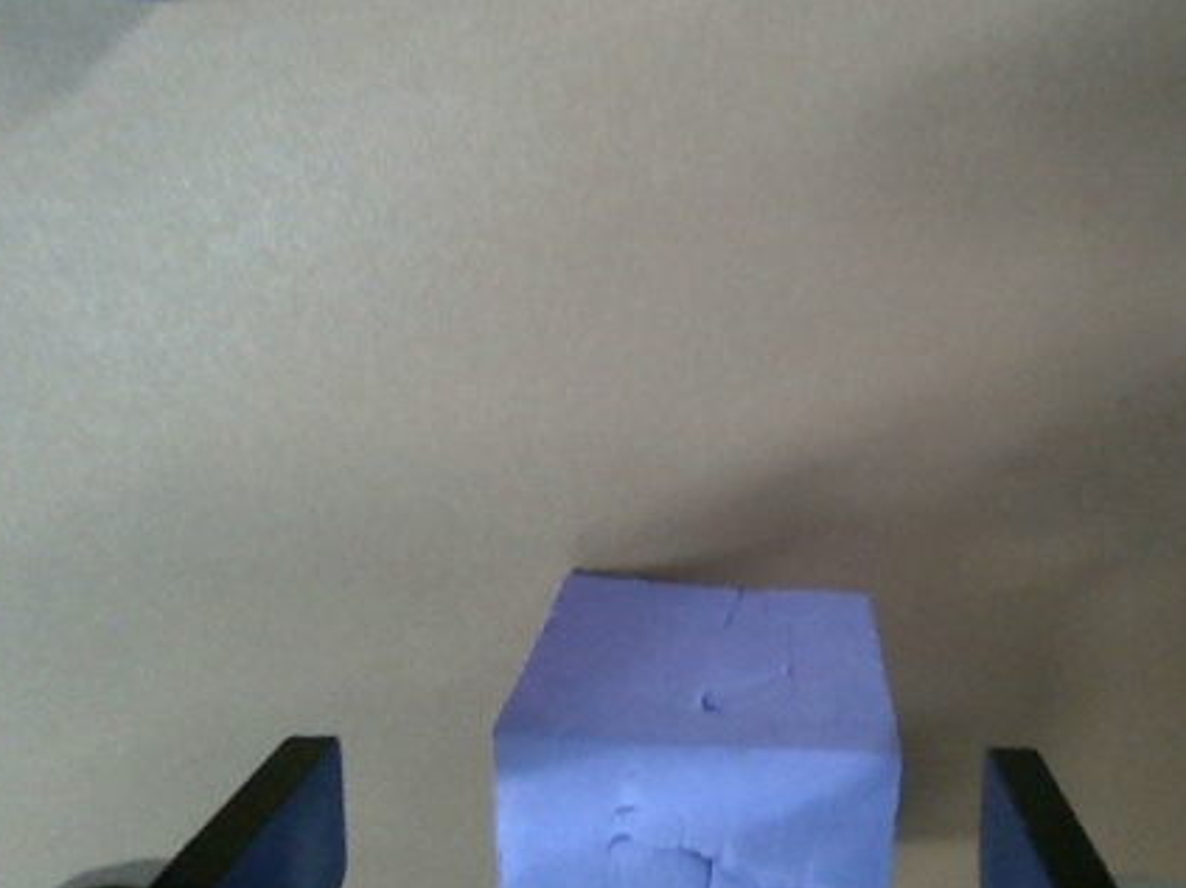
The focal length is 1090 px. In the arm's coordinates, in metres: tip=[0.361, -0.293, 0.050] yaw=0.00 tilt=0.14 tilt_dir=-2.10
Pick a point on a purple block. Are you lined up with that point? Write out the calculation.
Purple block: pixel (705, 827)
Spot straight below the gripper: (664, 800)
Offset right in the image: about 0.007 m
Offset up in the image: about -0.005 m
Image right, in the arm's axes = (cos(yaw), sin(yaw)) = (cos(0.00), sin(0.00)) = (1.000, 0.000)
Image up, in the arm's axes = (-sin(yaw), cos(yaw)) = (0.000, 1.000)
Move = offset right * image right + offset up * image up = 0.007 * (1.000, 0.000) + (-0.005) * (0.000, 1.000) = (0.007, -0.005) m
New position = tip + move = (0.361, -0.293) + (0.007, -0.005) = (0.368, -0.298) m
Length of the move = sqrt(0.007^2 + (-0.005)^2) = 0.009 m
Lined up (within 0.02 m)? 0.009 < 0.02, so yes
